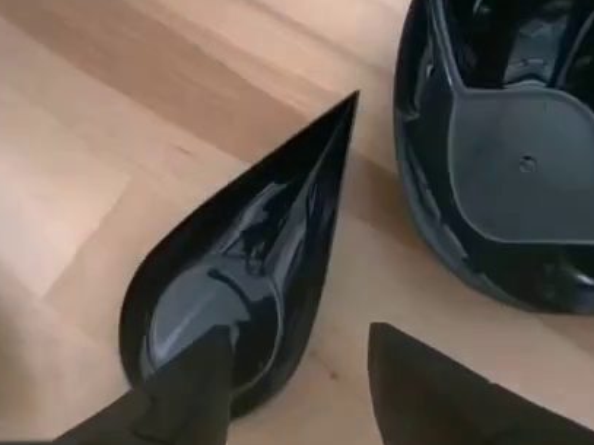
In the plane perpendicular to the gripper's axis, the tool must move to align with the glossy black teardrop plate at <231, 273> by two centimetres to the left and one centimetre up.
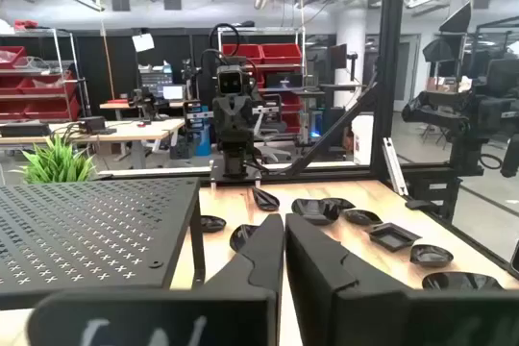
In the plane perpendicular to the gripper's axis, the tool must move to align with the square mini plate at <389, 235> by twenty centimetres to the right and twenty-one centimetres down.
